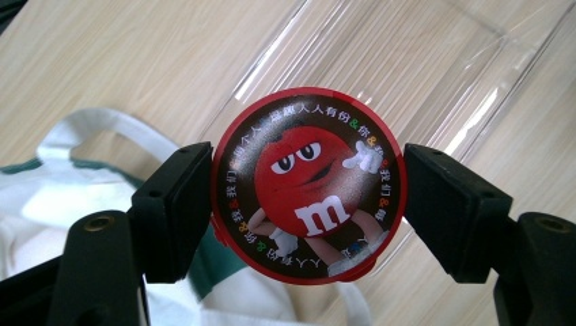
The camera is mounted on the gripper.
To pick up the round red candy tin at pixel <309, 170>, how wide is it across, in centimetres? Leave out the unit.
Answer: 5.8
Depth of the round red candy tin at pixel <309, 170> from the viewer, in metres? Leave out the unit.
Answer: 0.086
